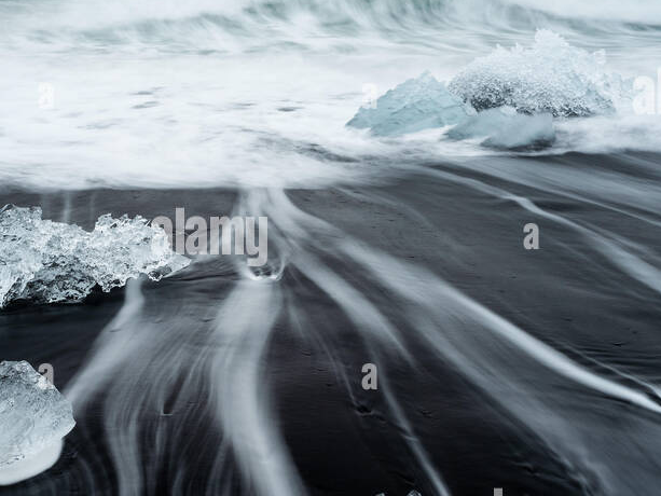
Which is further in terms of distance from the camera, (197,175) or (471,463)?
(197,175)

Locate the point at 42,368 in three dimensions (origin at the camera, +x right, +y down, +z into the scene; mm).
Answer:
(-1048, 438, 2973)

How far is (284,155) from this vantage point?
6.44 m

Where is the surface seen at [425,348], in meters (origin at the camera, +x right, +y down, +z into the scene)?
(0.36, 0.39, 3.36)

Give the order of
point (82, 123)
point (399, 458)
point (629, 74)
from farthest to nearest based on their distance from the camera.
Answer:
point (629, 74) > point (82, 123) > point (399, 458)

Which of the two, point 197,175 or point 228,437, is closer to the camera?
point 228,437

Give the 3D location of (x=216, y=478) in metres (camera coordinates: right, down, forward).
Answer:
(-0.34, 0.68, 2.45)

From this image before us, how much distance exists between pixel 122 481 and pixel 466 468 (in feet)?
3.36

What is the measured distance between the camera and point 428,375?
3.14 m

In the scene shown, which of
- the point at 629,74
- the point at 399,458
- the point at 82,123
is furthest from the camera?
the point at 629,74

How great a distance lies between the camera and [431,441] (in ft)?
8.93

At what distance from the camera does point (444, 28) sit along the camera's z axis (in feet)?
57.1

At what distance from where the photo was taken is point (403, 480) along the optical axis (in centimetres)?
251

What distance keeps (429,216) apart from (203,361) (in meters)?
2.33

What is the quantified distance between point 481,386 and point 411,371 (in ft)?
0.82

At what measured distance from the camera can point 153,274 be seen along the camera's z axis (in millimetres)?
3855

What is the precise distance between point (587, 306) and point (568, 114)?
4.29 metres

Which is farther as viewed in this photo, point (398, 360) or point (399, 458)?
point (398, 360)

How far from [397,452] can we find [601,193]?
352 centimetres

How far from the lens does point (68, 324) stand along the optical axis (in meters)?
3.34

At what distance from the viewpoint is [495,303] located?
382cm

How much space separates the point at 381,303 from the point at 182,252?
1097 millimetres

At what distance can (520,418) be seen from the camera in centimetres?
289
